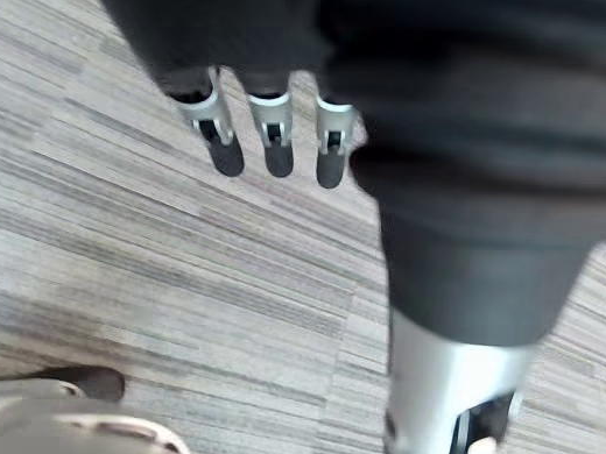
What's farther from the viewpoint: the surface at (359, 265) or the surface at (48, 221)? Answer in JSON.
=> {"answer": "surface at (359, 265)"}
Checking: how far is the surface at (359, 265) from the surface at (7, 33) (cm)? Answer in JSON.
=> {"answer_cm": 64.7}
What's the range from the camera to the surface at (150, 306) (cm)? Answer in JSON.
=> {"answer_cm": 52.5}
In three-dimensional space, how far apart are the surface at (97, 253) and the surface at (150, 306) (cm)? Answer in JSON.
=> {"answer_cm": 10.5}
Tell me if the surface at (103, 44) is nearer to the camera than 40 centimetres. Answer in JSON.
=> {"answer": false}
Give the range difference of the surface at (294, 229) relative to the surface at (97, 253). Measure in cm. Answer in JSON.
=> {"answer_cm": 8.9}
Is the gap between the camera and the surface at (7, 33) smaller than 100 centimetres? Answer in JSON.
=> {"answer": true}
